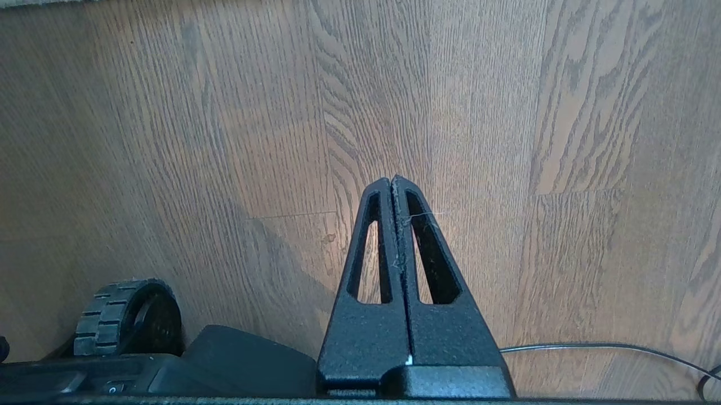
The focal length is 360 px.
**What's the camera's distance to the base wheel near (127, 317)? [mm] A rough figure will do.**
~429 mm

**Need to know the nearer one: point (698, 345) or point (456, 97).**
point (456, 97)

**Compute the depth of point (654, 379) in camera coordinates. [mm] A rough figure will do.**
~593 mm

**Report the depth value at point (312, 94). [mm] A rough figure will do.**
~416 mm

**From this vantage point, how far off is point (510, 257)? [mm] A rough figure will do.**
~495 mm

**What depth would a depth sensor at the camera report for point (346, 52)? [mm] A rough figure will do.**
~397 mm

**Point (97, 61) — depth? [mm] A rough figure will do.**
~404 mm

